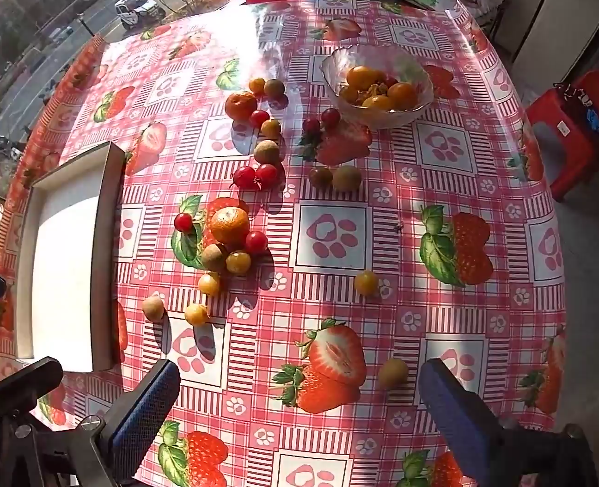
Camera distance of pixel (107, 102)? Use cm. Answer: 38.6
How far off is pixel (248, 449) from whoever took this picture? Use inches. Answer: 8.5
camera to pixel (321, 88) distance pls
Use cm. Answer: 32.6
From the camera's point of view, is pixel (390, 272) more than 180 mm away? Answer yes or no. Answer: Yes
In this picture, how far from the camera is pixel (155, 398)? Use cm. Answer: 7.9
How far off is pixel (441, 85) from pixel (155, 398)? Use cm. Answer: 43.8
